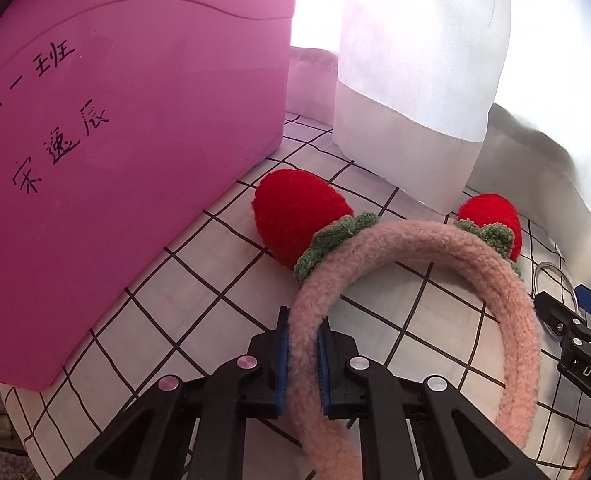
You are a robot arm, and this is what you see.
Point (87, 214) or point (254, 279): which one is nearer the camera?
Answer: point (87, 214)
Which object lies further away from the lens, point (418, 233) or point (200, 401)?
Answer: point (418, 233)
what is distance of point (461, 258) to the camera
(Unit: millimetres) No need to be exact. Spell it out.
Answer: one hundred thirty-four millimetres
Figure out whether point (433, 300) or point (277, 380) is nearer the camera.
Answer: point (277, 380)
How long would a straight line from point (87, 214) to point (200, 401) be (millimetres)? No need to be exact. Spell it out.
Answer: eighty-six millimetres
